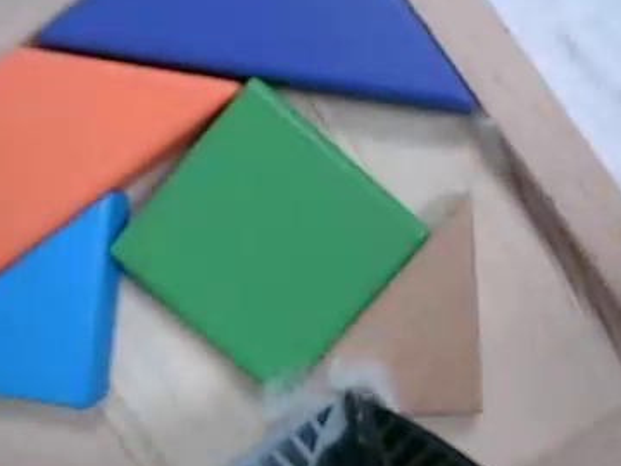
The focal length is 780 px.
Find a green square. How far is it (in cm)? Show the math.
Pixel: (264, 251)
Edge pixels: (179, 164), (357, 315)
Size in pixels = sqrt((357 - 179)**2 + (315 - 164)**2) = 233 px
Physical size ~ 3.5 cm
Depth = focal length * physical size / size in pixels = 780 * 3.5 / 233 = 11.7 cm
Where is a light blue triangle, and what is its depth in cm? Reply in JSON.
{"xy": [30, 325], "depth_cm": 11.9}
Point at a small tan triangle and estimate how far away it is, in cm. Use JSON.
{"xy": [426, 325], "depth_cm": 12.3}
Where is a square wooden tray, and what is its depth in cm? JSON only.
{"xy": [608, 275], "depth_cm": 11.8}
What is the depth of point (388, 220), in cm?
11.6
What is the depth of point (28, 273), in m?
0.119
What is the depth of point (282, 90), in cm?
12.1
